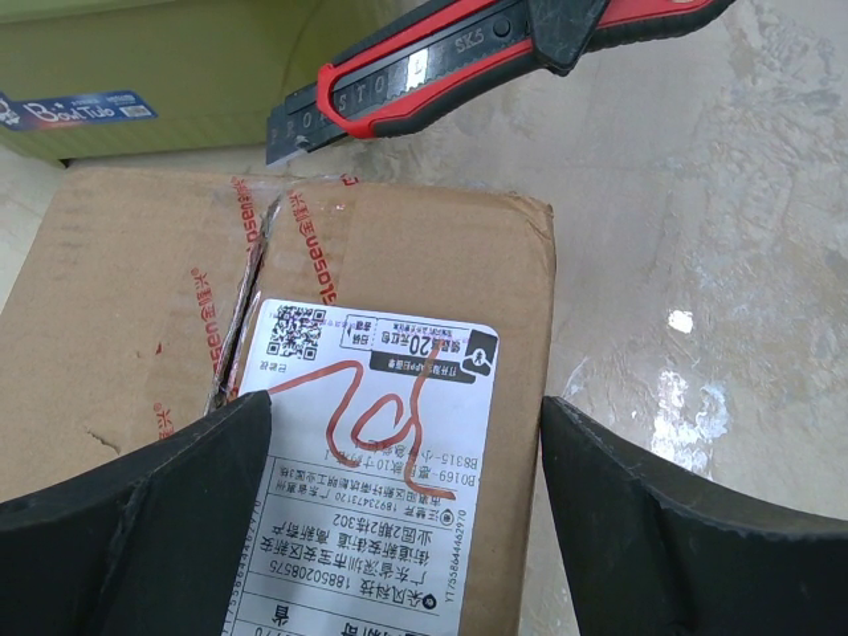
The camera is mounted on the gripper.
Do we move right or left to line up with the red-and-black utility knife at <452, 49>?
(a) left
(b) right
(b)
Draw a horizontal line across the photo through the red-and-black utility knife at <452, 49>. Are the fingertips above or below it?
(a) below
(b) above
(a)
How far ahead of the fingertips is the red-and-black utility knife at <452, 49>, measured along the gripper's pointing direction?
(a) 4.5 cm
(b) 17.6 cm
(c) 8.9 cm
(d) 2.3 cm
(c)
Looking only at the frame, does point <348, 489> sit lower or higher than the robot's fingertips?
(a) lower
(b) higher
(a)
